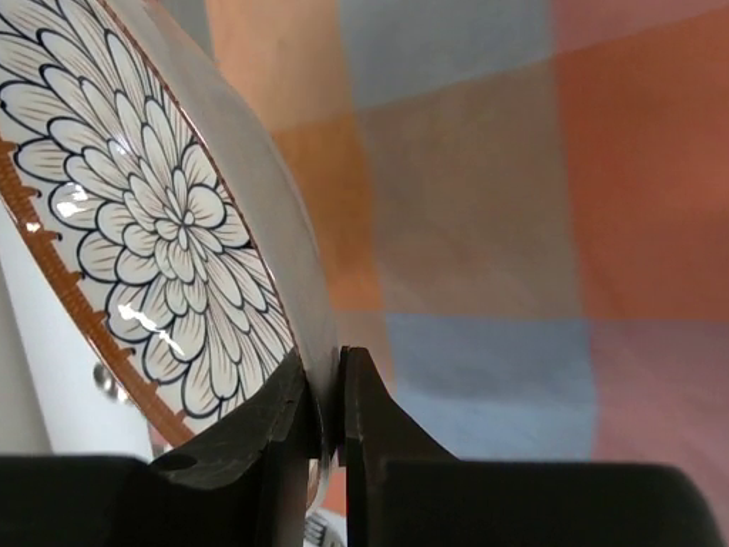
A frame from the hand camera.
The estimated depth of the spot at (708, 118) from the camera is 18.8cm.
In camera coordinates, the spot at (667, 532) has a depth of 3.1cm.
The range offset of the spot at (147, 452) beyond the spot at (336, 275) is 23.2cm.
By my estimate, the spot at (635, 133) is 20.3cm from the camera.
The Euclidean distance from the spot at (708, 118) to the spot at (63, 127) measures 23.2cm.
Of the spot at (63, 127) and the spot at (56, 460), the shallower in depth is the spot at (56, 460).
